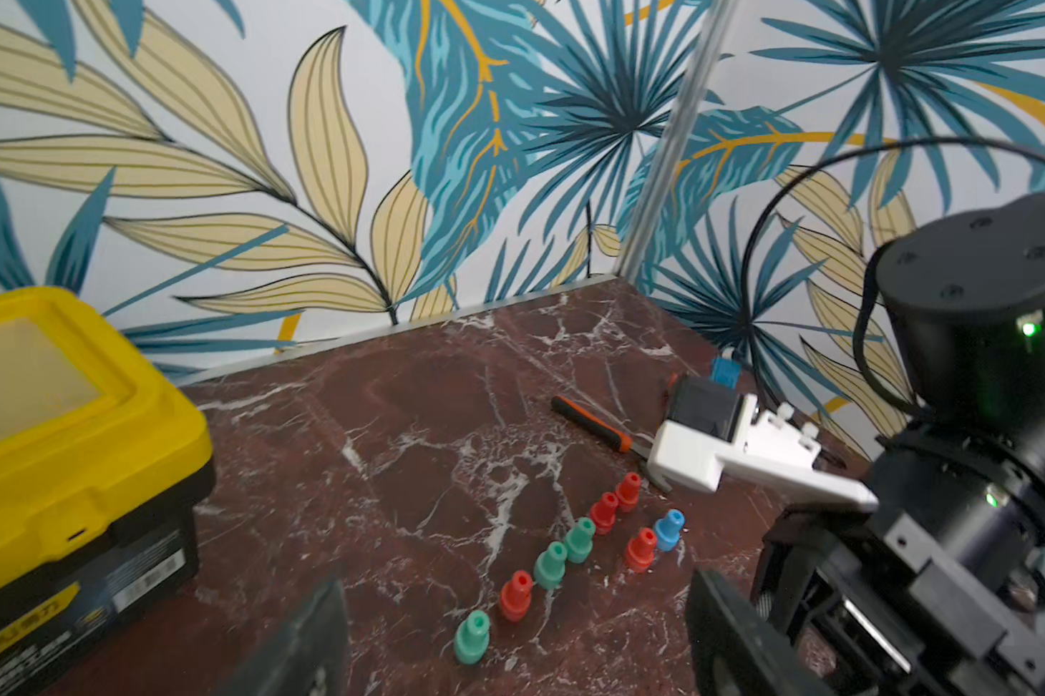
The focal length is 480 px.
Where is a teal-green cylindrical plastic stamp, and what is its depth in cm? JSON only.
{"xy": [473, 633], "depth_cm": 35.8}
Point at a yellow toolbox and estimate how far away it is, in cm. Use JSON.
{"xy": [25, 469], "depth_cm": 23.1}
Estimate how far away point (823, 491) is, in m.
0.205
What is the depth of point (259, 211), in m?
0.510
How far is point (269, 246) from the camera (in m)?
0.535
